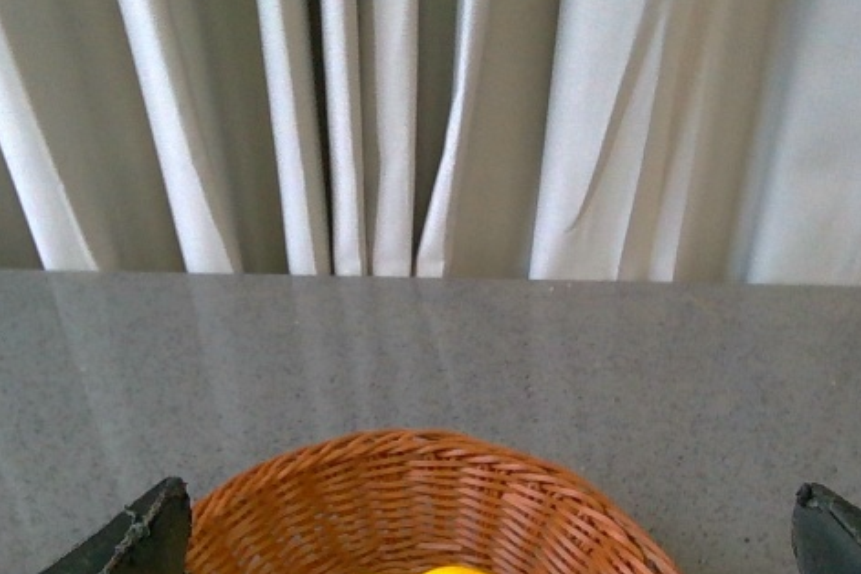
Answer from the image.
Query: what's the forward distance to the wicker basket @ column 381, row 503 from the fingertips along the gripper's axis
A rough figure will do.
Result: The wicker basket @ column 381, row 503 is 8 in ahead.
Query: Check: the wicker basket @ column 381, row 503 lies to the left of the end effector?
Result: Yes
